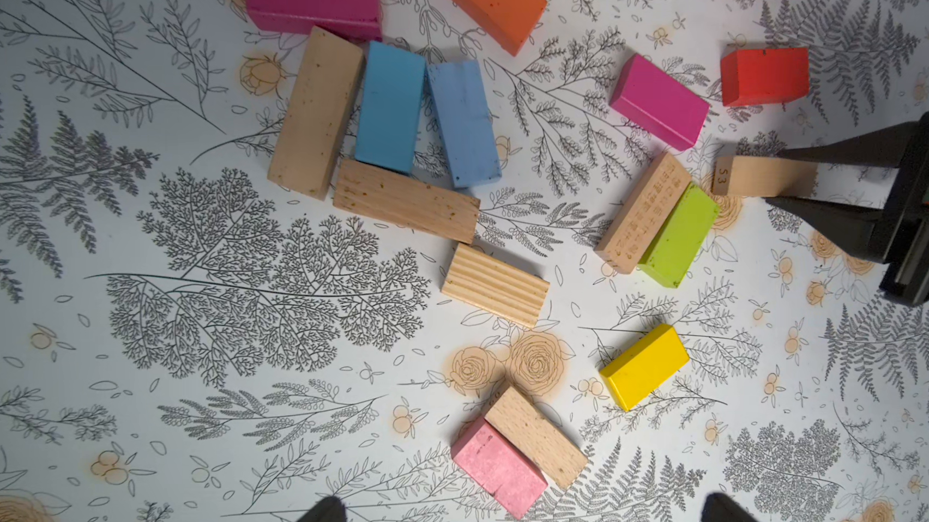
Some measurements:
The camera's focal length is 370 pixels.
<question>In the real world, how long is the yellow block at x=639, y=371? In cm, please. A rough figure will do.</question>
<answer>Approximately 6cm</answer>
